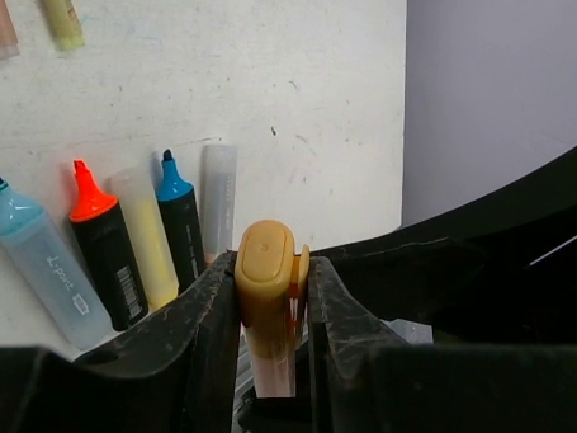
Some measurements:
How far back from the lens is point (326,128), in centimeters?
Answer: Approximately 45.5 centimeters.
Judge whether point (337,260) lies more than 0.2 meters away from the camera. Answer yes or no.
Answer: No
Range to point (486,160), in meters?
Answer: 0.623 meters.
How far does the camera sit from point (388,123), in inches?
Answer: 22.4 inches or so.
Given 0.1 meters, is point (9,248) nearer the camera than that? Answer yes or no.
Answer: No
